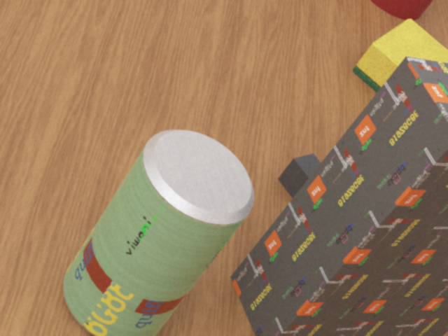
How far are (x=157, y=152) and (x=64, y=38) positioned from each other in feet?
0.869

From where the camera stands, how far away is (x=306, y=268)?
0.606 meters

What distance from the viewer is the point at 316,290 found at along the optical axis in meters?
0.597

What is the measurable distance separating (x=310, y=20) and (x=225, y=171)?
0.451 metres

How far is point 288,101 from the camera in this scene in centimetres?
84.8

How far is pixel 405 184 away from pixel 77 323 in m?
0.204

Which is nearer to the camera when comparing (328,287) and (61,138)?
(328,287)

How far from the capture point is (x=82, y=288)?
1.866 ft

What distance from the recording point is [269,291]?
0.634 meters

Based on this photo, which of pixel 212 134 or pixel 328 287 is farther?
pixel 212 134

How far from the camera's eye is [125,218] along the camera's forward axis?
53.3 centimetres

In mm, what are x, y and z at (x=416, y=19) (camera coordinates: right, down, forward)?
(205, -158, 1075)

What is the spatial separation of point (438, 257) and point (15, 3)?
36.8 centimetres

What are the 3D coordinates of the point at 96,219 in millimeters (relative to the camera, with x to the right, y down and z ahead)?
(-82, 33, 647)

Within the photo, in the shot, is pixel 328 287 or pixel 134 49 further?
pixel 134 49

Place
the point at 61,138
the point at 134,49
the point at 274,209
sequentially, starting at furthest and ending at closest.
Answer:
the point at 134,49 > the point at 274,209 > the point at 61,138

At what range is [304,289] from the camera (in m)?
0.606

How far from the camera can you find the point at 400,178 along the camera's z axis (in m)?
0.545

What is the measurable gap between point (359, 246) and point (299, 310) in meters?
0.065

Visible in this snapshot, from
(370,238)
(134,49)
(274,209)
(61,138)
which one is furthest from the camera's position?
(134,49)

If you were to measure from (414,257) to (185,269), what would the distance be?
0.150 m

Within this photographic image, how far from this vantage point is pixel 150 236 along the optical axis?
52.5 centimetres

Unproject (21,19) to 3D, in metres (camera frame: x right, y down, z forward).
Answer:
(-0.151, -0.110, 0.749)
